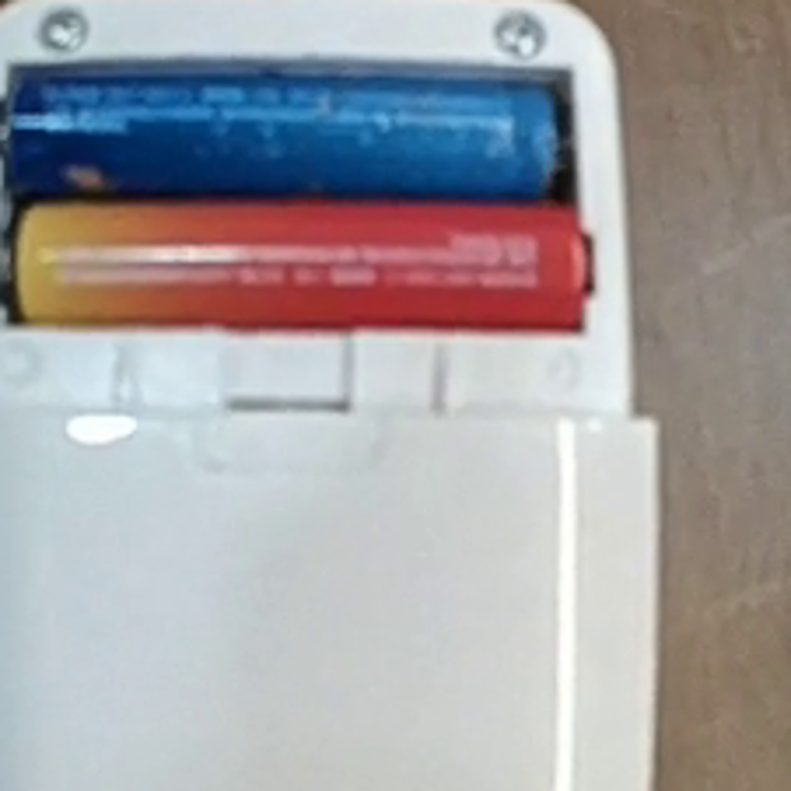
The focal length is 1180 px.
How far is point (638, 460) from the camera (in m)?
0.079
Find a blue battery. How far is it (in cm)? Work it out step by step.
Pixel: (180, 131)
Edge pixels: (5, 131), (561, 136)
Size in pixels = √((561 − 5)² + (136 − 131)²) = 556 px
Actual size ≈ 4.1 cm
Distance = focal length × actual size / size in pixels = 1180 × 4.1 / 556 = 8.7 cm
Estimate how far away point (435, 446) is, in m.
0.079
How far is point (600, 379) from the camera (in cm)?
8.0
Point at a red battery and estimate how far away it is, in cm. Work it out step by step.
Pixel: (96, 264)
Edge pixels: (15, 267), (586, 267)
Size in pixels = 586 − 15 = 571 px
Actual size ≈ 4.0 cm
Distance = focal length × actual size / size in pixels = 1180 × 4.0 / 571 = 8.3 cm
